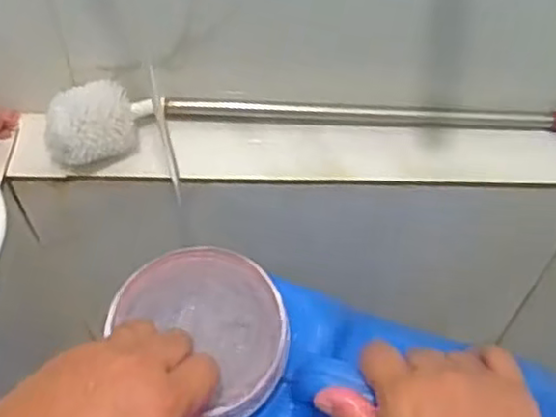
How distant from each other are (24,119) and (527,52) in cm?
51.0

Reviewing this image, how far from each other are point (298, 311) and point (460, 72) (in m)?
0.303

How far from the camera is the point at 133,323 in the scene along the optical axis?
41.8 centimetres

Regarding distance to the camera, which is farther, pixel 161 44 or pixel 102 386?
pixel 161 44

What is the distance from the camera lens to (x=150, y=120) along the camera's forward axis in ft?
2.330

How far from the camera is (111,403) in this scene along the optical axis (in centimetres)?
36.1

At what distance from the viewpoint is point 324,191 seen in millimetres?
681

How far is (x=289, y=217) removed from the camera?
68.3cm

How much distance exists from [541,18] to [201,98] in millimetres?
338

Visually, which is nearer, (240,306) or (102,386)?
(102,386)

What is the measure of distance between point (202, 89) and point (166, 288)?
0.272m

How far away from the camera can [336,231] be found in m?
0.685

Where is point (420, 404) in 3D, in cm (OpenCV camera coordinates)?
(7.9, 10.9, 38.3)

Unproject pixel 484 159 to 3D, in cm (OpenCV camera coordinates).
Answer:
(21.5, -5.1, 70.3)

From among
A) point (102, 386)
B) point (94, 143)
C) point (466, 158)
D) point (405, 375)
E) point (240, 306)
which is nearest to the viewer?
point (102, 386)

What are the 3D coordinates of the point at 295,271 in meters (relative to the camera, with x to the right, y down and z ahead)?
(0.018, 0.064, 0.690)

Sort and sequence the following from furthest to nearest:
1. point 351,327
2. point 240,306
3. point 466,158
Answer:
1. point 466,158
2. point 351,327
3. point 240,306

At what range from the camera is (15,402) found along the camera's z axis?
0.361 meters

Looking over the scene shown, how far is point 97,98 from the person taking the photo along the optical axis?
2.057 ft

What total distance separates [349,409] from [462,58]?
375mm

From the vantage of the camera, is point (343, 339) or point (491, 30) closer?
point (343, 339)

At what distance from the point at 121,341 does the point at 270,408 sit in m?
0.124

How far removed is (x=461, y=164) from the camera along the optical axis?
70.0 cm
